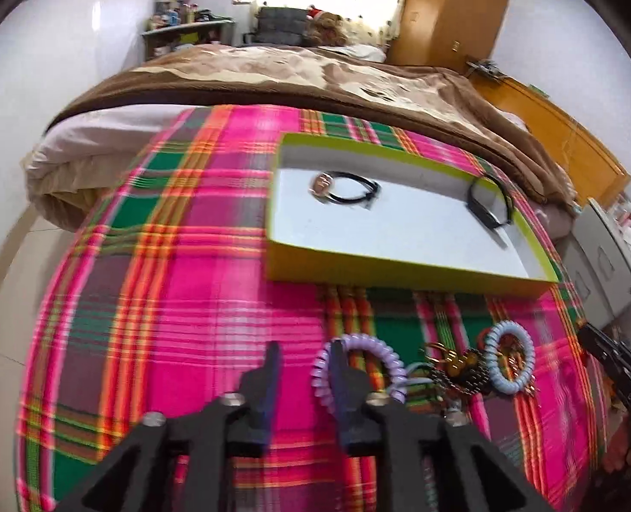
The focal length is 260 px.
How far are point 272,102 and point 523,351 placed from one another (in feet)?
1.771

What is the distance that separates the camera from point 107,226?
16.1cm

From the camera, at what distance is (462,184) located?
0.901ft

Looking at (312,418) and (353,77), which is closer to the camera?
(312,418)

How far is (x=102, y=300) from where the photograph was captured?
4.95 inches

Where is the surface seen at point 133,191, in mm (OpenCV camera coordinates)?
(-161, -62, 191)

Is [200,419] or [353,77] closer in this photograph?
[200,419]

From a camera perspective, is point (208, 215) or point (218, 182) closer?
point (208, 215)

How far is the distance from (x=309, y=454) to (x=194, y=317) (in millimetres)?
97

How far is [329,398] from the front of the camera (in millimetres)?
120

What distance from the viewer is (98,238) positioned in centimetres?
15.3

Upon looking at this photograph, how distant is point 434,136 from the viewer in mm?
504

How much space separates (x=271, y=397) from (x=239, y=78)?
2.617ft

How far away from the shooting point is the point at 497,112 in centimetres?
89.5

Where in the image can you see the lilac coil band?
(391,359)

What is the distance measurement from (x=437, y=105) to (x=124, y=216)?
1.266m

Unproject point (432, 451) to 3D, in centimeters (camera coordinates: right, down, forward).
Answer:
(3.7, 5.9, 5.9)

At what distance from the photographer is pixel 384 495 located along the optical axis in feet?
0.132
